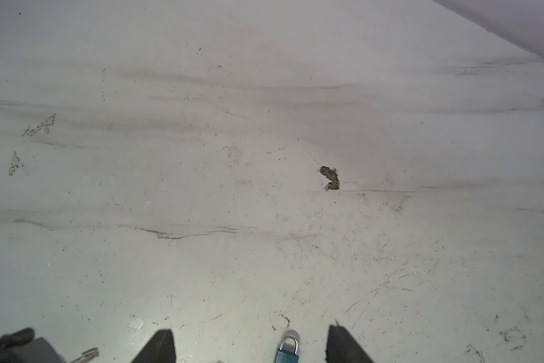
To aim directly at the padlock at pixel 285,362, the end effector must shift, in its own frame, down.
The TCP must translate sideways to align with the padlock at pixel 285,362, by 0.043 m to the right.
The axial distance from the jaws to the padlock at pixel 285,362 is 0.117 m.
